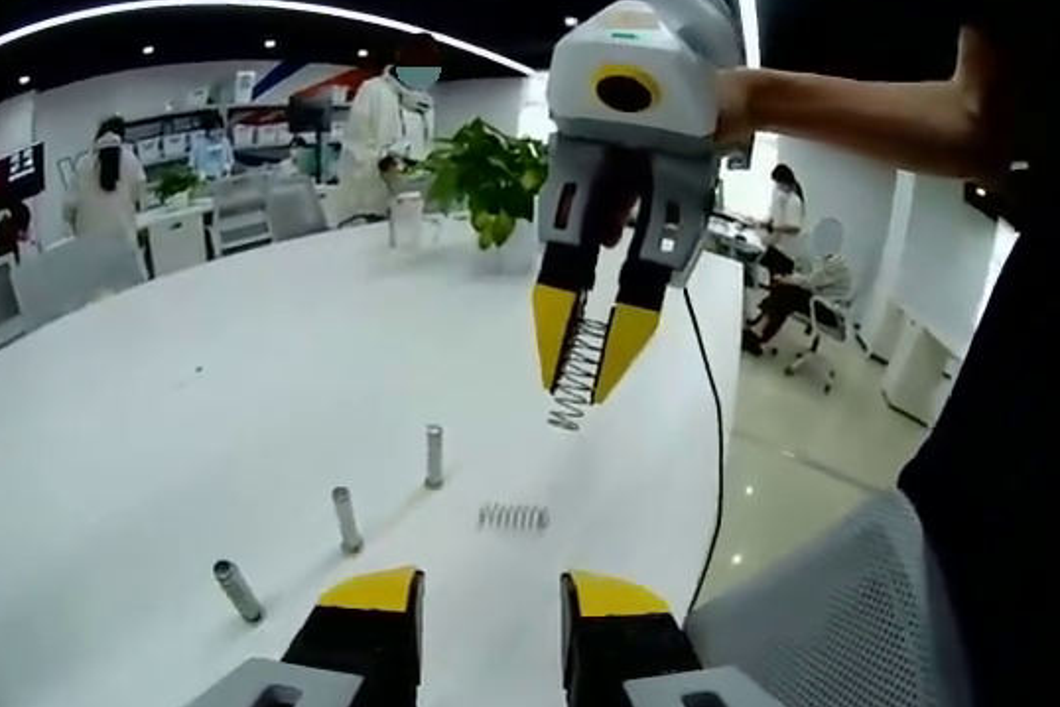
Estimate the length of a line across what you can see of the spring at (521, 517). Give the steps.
Physical span: about 5.5 cm
Edges: (479, 515), (548, 519)
Span in pixels = sqrt((548 - 479)^2 + (519 - 515)^2) = 69 px
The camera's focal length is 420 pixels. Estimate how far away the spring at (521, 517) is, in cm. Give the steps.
Distance from the camera = focal length * physical span / span in pixels = 420 * 5.5 / 69 = 33.5 cm
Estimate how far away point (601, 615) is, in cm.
7.9
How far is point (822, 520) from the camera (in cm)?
136.9
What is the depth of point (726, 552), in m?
1.274
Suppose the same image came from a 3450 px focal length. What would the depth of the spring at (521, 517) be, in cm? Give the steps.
Distance from the camera = focal length * physical span / span in pixels = 3450 * 5.5 / 69 = 275.0 cm
